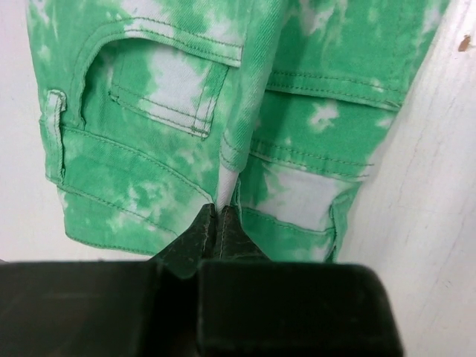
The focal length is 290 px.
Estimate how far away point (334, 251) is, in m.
0.174
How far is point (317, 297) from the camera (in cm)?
3.2
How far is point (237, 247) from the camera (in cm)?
9.2
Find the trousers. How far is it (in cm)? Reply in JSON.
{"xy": [149, 156], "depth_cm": 19.0}
